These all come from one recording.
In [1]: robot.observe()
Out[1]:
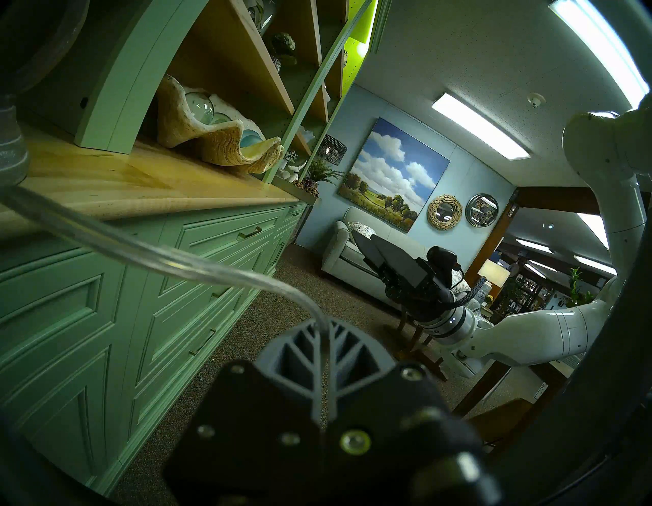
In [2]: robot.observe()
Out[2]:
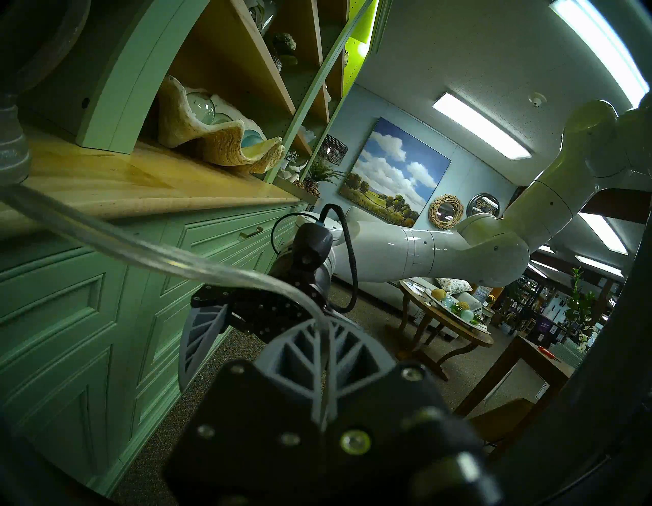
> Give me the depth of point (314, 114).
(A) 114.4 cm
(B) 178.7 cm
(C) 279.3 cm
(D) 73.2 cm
B
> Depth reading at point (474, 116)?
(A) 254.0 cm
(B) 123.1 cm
A
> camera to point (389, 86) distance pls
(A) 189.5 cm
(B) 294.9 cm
B
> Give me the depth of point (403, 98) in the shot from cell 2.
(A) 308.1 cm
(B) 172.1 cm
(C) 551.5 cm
A
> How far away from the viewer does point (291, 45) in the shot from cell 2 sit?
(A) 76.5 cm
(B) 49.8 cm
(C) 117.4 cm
A
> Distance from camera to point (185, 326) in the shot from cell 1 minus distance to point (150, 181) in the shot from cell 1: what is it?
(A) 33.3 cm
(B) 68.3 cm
A
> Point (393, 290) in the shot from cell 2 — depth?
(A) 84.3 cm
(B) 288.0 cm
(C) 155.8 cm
B
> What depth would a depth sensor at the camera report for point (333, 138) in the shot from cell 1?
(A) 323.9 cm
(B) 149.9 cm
A
